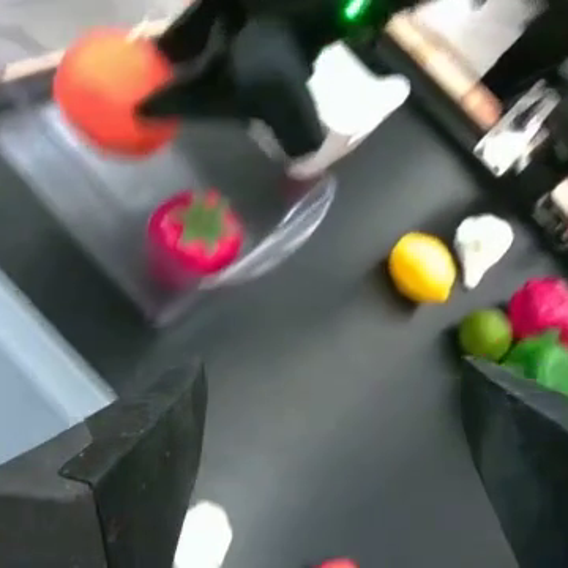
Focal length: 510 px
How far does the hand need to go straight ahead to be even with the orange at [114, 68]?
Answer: 0.222 metres
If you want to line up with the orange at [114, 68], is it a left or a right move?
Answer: Left
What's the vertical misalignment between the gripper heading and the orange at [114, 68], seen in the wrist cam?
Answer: 0.075 metres up
